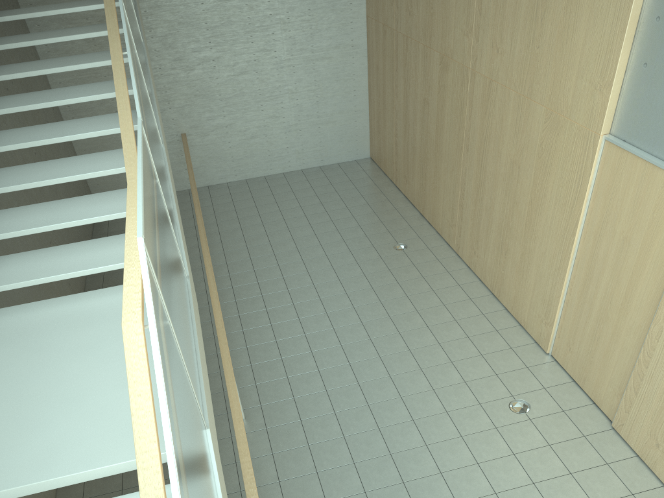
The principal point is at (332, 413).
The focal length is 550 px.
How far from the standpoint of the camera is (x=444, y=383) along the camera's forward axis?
5.27 metres

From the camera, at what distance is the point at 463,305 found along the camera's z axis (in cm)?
619

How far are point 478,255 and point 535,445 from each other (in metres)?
2.78

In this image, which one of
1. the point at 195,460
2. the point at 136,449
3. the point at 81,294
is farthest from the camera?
the point at 81,294

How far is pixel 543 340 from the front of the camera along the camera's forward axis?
5453 mm

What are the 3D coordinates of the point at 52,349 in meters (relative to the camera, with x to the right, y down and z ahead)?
(-1.74, -0.40, 3.43)

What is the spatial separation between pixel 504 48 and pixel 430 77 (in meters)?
1.82

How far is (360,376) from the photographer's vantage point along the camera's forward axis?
17.9ft

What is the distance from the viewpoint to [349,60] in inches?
337

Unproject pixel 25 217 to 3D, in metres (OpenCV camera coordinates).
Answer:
(-2.33, -1.49, 4.19)

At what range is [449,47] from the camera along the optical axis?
5954mm

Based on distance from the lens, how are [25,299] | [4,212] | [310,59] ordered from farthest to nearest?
1. [310,59]
2. [25,299]
3. [4,212]

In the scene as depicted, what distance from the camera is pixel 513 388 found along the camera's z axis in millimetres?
5151

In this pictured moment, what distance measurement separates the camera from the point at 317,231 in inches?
306

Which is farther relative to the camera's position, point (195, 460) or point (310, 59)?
point (310, 59)

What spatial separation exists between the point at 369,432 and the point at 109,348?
2.34 meters

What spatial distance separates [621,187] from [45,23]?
303 inches

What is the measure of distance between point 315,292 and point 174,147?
13.8ft

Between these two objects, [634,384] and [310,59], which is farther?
[310,59]

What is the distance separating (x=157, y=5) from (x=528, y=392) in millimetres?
7251

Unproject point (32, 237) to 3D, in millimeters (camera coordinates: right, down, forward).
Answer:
(-3030, -1781, 5565)

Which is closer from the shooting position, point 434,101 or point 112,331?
point 112,331

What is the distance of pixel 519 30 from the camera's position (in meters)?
4.70
